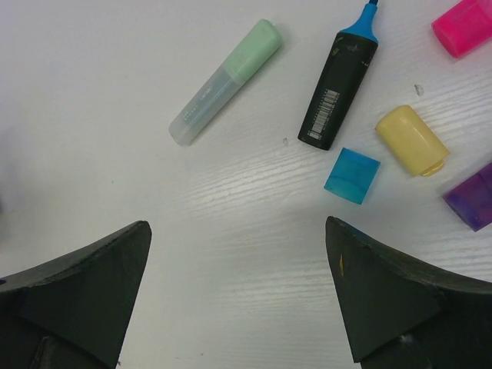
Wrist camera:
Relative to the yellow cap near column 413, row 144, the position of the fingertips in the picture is lower.
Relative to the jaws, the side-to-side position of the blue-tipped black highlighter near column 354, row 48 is 0.073 m to the right.
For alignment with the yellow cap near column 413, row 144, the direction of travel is right.
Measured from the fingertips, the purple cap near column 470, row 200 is 0.130 m away.
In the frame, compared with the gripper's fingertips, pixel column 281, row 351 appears lower.
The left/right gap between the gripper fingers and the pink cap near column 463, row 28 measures 0.126 m to the right.
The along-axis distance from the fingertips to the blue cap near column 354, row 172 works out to 0.050 m.
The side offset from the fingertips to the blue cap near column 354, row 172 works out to 0.074 m to the right.
